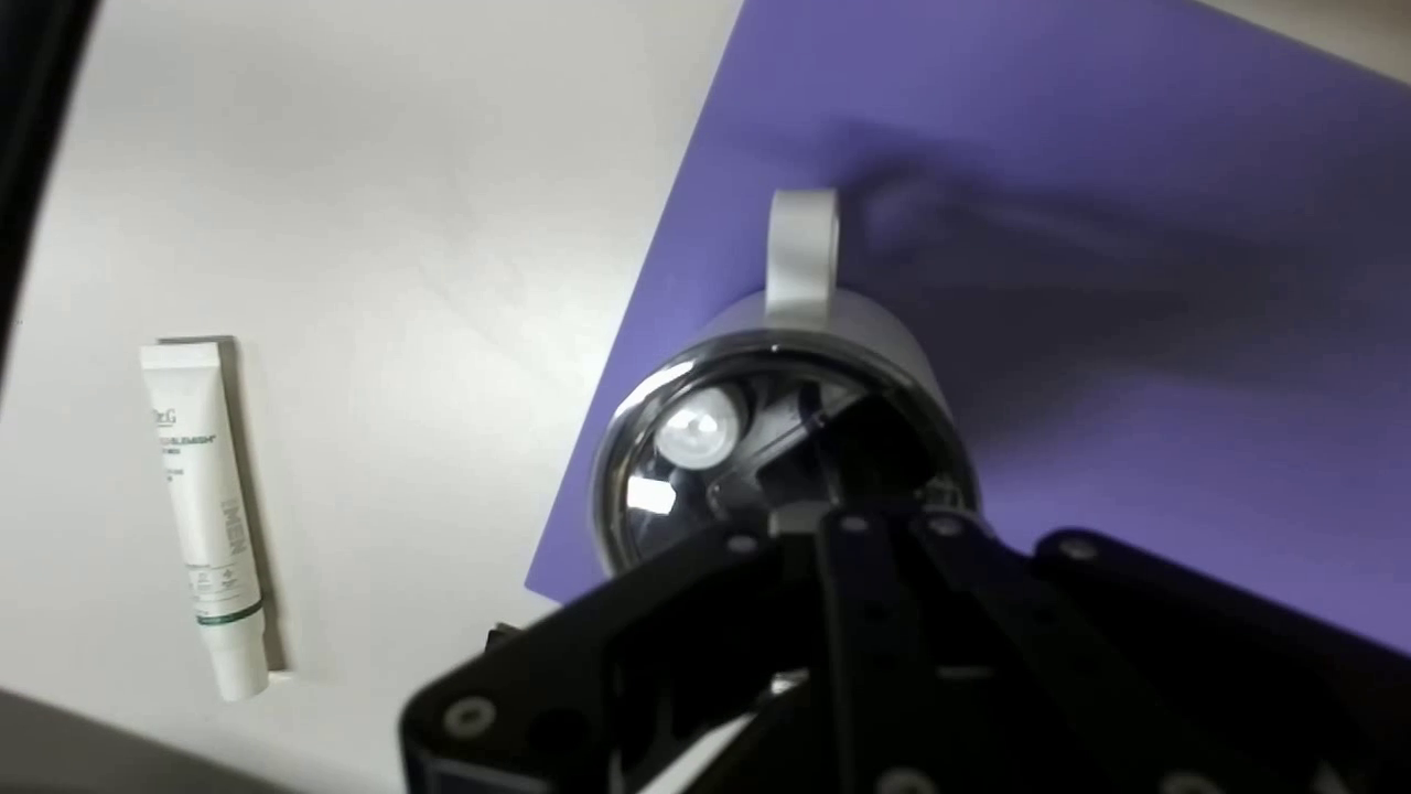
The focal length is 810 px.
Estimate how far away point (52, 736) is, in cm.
37.5
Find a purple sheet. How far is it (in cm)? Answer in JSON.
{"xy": [1119, 169], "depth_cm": 23.8}
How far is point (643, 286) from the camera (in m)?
0.27
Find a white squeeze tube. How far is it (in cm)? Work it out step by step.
Position in the image: (183, 382)
Opposite edges: (178, 344), (238, 700)
Apparent span = sqrt((238 - 178)^2 + (700 - 344)^2) = 361 px
True span ≈ 14.3 cm
Distance from the camera = focal length * true span / apparent span = 810 * 14.3 / 361 = 32.1 cm
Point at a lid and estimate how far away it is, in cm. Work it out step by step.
Position in the image: (776, 420)
Opposite edges: (595, 466), (940, 407)
Apparent span = sqrt((940 - 595)^2 + (466 - 407)^2) = 350 px
True span ≈ 7.6 cm
Distance from the camera = focal length * true span / apparent span = 810 * 7.6 / 350 = 17.6 cm
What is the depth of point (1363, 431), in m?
0.24
